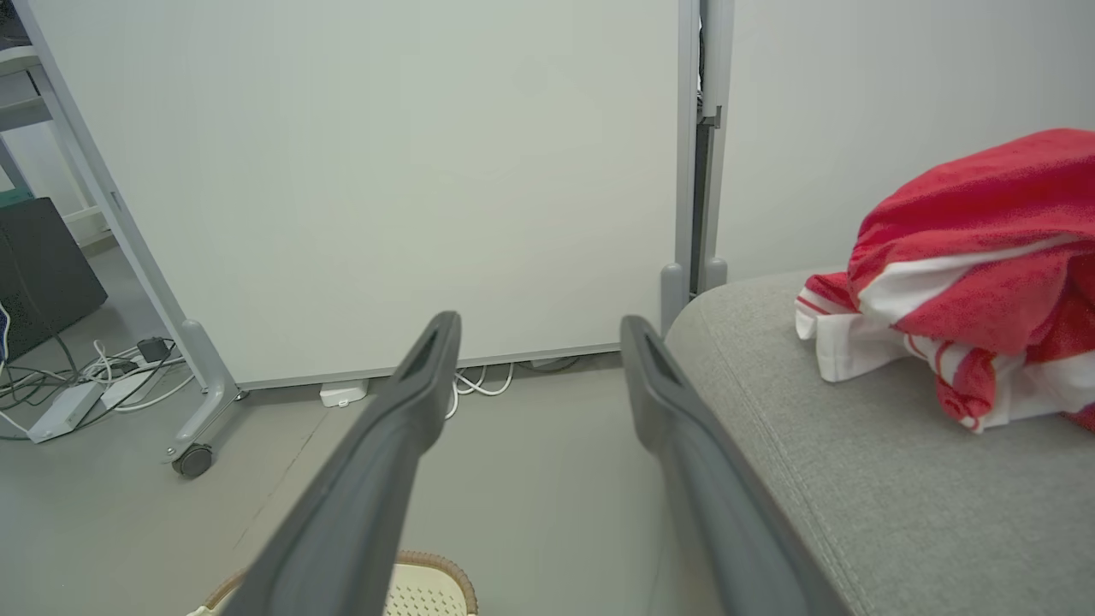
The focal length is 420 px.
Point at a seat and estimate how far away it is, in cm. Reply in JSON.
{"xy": [855, 479], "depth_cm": 22.9}
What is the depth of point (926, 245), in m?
0.201
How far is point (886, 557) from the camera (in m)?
0.194
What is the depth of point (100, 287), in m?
1.695
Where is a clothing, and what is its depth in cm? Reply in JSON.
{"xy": [967, 274], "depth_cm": 19.0}
